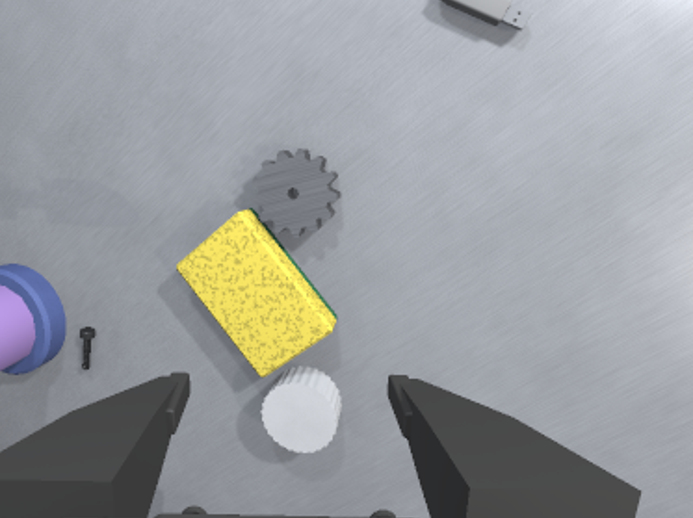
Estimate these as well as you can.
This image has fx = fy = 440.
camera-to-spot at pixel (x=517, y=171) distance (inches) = 11
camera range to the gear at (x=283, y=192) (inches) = 11
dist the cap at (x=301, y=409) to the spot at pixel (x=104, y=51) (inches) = 11
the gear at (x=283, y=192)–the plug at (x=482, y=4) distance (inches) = 6
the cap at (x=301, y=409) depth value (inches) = 11
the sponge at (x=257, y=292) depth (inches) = 11
